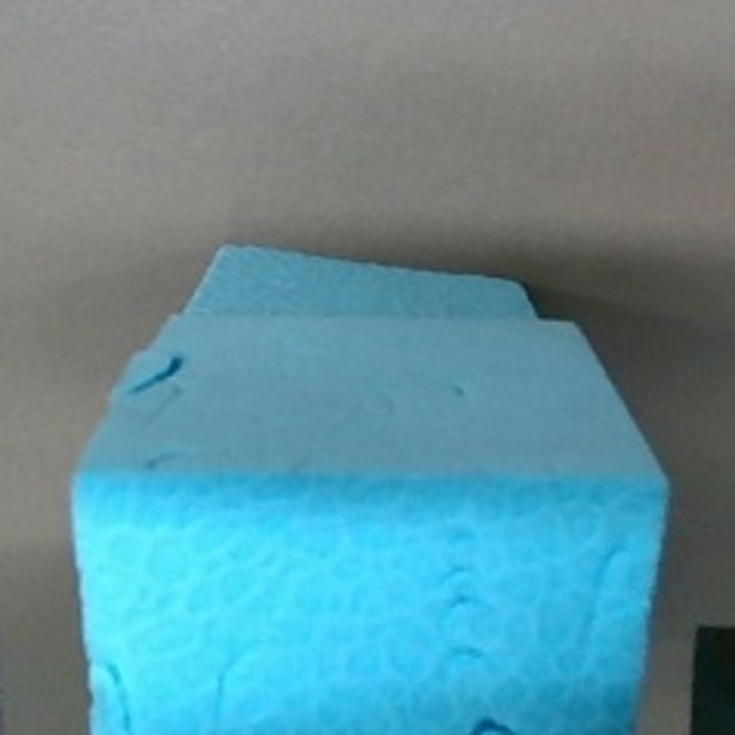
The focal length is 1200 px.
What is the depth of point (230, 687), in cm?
12.4
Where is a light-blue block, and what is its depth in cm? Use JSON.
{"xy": [369, 520], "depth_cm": 12.2}
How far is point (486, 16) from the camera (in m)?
0.23
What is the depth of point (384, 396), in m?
0.14
